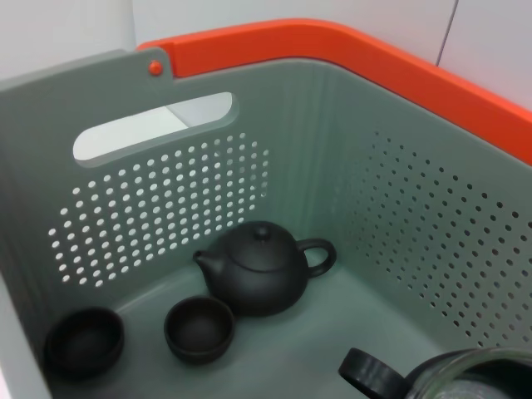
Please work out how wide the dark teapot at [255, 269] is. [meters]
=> Just about 0.078 meters.
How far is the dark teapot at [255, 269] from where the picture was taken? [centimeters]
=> It's about 35.9 centimeters away.
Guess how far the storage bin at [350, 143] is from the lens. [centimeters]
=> About 36.4 centimeters.
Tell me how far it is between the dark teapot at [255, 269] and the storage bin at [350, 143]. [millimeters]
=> It's about 114 millimeters.
